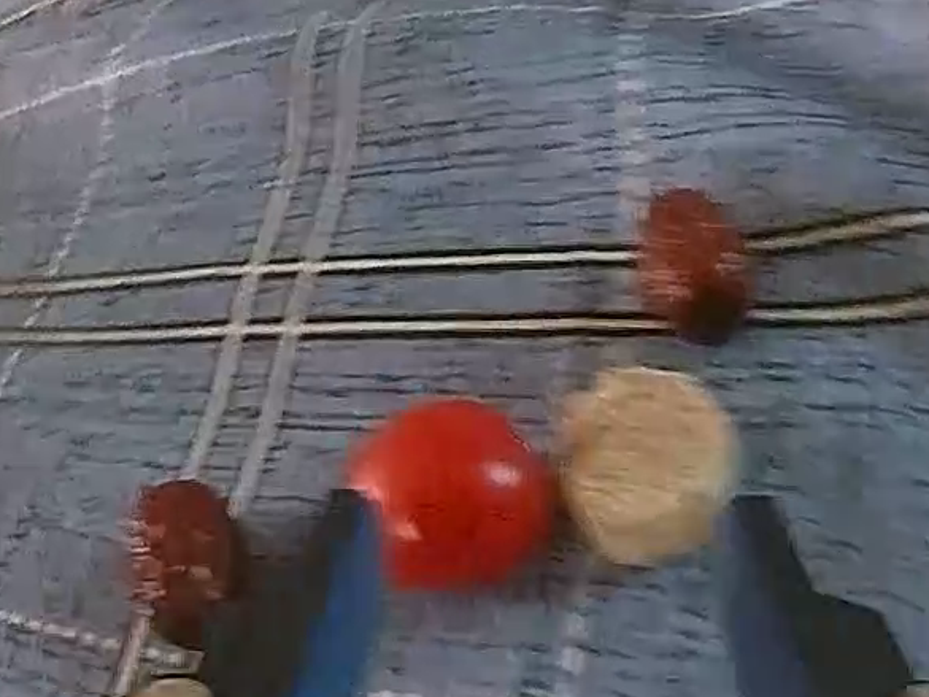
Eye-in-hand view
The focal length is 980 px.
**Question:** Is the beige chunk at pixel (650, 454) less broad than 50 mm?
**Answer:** Yes.

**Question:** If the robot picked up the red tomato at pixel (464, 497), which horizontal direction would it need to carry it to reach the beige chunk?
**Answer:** Right.

